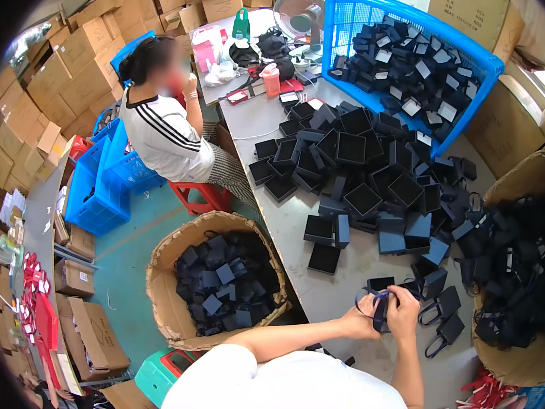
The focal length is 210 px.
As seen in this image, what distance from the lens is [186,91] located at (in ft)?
2.443

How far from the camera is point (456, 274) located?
1.746 feet

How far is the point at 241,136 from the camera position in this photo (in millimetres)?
903

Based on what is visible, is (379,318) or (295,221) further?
(295,221)

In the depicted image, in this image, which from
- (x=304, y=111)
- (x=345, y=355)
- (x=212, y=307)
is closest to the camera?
(x=345, y=355)

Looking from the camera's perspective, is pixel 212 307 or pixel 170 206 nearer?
pixel 212 307

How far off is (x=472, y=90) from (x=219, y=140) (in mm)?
1600

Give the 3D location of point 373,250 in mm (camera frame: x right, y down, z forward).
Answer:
(335, 153, 640)

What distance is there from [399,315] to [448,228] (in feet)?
1.603

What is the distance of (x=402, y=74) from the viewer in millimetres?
777

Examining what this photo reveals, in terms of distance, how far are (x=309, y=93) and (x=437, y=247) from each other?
0.920 metres

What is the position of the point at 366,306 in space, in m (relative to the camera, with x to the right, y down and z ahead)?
(0.200, 0.223, 0.387)

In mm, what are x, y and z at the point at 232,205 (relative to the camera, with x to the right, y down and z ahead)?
(-289, 6, 1516)

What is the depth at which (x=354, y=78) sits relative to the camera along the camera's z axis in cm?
94.4

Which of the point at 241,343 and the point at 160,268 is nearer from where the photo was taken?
the point at 241,343

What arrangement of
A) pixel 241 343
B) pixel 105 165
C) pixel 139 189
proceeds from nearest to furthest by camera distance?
pixel 241 343 < pixel 105 165 < pixel 139 189

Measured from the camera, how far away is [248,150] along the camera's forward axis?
860 mm

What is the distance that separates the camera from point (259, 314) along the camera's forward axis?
38.71 inches

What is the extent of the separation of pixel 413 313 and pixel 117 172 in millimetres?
2054

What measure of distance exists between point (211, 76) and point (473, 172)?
155.6 centimetres

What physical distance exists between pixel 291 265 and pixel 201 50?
4.551 feet

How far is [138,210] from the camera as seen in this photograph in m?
1.693

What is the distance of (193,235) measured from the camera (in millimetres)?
1089
